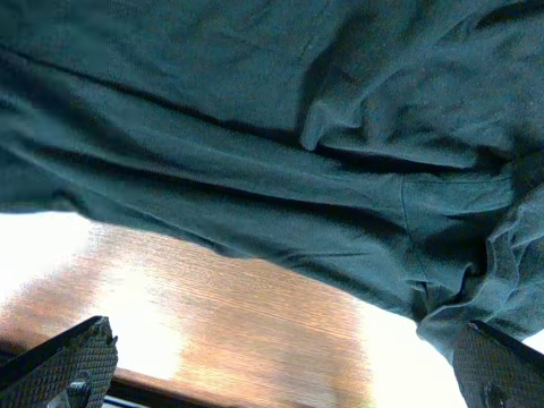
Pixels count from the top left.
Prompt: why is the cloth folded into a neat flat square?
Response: it isn't neatly folded, it's crumpled and full of wrinkles.

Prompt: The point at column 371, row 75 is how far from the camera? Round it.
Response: 10 inches

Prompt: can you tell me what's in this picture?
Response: a crumpled dark teal piece of clothing lies on a shiny wooden surface, with two dark gripper fingers poking in at the bottom corners.

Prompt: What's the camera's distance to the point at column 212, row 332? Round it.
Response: 15 inches

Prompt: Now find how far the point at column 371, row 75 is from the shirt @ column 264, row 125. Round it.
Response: 3 inches

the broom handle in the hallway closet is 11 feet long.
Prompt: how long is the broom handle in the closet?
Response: 11 feet

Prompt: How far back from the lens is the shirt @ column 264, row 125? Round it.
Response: 11 inches

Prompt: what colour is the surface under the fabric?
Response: it's a light brown wood colour with bright glare on it.

